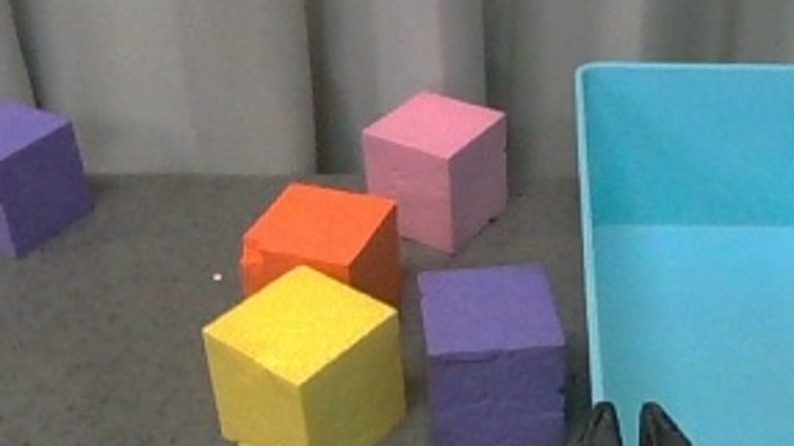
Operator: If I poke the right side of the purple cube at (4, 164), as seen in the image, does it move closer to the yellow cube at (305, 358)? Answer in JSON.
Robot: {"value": "no"}
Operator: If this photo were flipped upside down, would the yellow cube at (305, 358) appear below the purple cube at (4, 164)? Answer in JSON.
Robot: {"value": "no"}
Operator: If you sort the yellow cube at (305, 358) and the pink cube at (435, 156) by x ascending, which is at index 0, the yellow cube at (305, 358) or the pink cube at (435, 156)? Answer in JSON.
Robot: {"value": "the yellow cube"}
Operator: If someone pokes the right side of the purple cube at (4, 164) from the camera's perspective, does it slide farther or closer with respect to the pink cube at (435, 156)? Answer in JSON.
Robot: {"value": "farther"}
